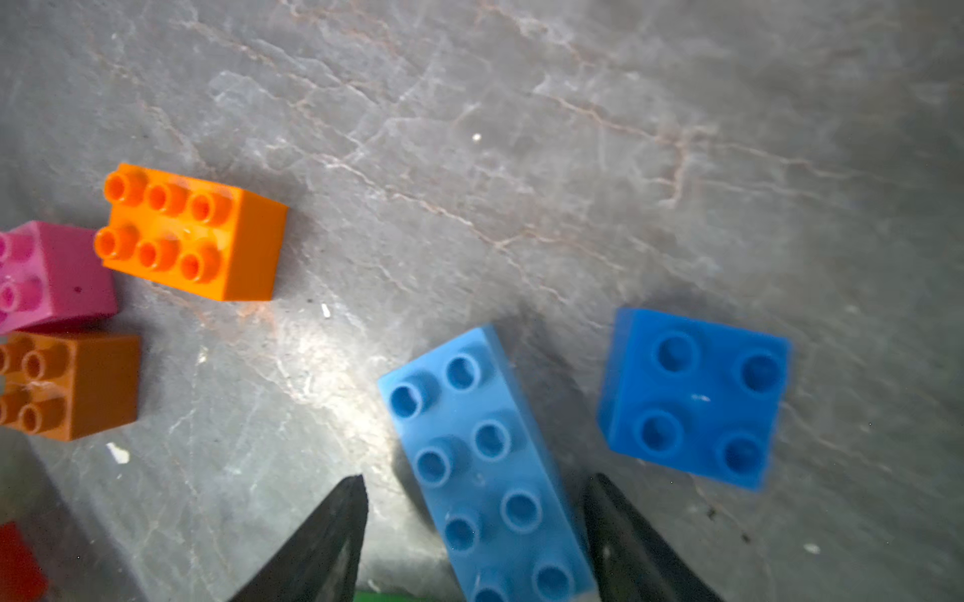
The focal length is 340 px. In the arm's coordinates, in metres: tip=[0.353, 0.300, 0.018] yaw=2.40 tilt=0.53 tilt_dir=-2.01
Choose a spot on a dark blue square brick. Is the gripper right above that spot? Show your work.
Dark blue square brick: pixel (694, 385)
Where the gripper would land: (474, 492)
Gap right in the picture ~ 0.050 m
Gap up in the picture ~ 0.032 m
Picture right, in the arm's axes = (cos(yaw), sin(yaw)) = (cos(2.40), sin(2.40)) = (-0.737, 0.675)
Picture up, in the arm's axes = (-sin(yaw), cos(yaw)) = (-0.675, -0.737)
Move = gap right * picture right + gap up * picture up = 0.050 * (-0.737, 0.675) + 0.032 * (-0.675, -0.737) = (-0.058, 0.010) m
Target = tip + move = (0.353, 0.300) + (-0.058, 0.010) = (0.295, 0.310) m
Length of the move = sqrt((-0.058)**2 + 0.010**2) = 0.059 m
Lined up (within 0.02 m)? 0.059 >= 0.02, so no
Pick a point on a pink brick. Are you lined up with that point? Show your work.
Pink brick: pixel (75, 287)
Where the gripper would land: (474, 492)
Gap right in the picture ~ -0.146 m
Gap up in the picture ~ 0.055 m
Picture right, in the arm's axes = (cos(yaw), sin(yaw)) = (cos(2.40), sin(2.40)) = (-0.737, 0.675)
Picture up, in the arm's axes = (-sin(yaw), cos(yaw)) = (-0.675, -0.737)
Move = gap right * picture right + gap up * picture up = -0.146 * (-0.737, 0.675) + 0.055 * (-0.675, -0.737) = (0.070, -0.139) m
Target = tip + move = (0.353, 0.300) + (0.070, -0.139) = (0.423, 0.161) m
Length of the move = sqrt(0.070**2 + (-0.139)**2) = 0.156 m
Lined up (within 0.02 m)? 0.156 >= 0.02, so no
